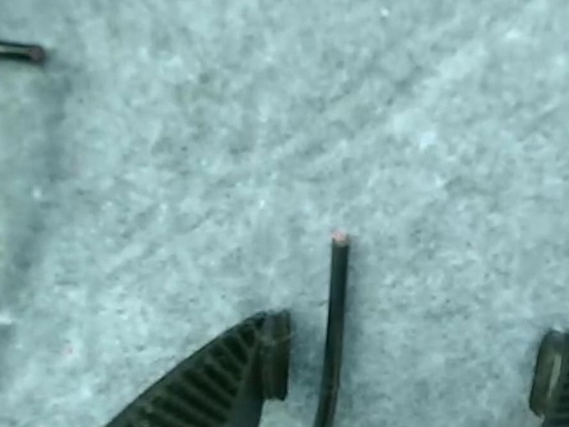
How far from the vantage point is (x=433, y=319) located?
11.0cm

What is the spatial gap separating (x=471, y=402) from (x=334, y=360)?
30 millimetres

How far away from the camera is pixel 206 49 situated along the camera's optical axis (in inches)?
3.99

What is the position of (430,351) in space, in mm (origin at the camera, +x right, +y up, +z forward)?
(29, -27, 112)

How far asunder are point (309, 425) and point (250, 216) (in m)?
0.047

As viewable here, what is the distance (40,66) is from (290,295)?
0.062 m

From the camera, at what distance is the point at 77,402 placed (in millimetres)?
128

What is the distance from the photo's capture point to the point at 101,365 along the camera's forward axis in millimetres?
124

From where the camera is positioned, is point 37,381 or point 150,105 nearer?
point 150,105

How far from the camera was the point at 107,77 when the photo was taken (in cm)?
10.6

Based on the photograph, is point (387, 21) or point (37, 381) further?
point (37, 381)

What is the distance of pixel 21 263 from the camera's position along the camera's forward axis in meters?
0.120

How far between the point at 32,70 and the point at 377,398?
9.1cm

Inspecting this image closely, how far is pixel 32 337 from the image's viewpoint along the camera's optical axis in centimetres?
12.5

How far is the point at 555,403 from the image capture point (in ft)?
0.289

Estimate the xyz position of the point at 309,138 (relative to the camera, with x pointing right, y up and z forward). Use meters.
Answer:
(0.005, 0.013, 0.103)

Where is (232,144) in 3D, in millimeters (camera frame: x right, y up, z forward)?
(-9, 13, 106)

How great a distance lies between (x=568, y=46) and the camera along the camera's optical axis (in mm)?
91

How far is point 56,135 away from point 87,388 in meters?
0.054

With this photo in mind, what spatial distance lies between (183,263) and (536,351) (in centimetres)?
7.1
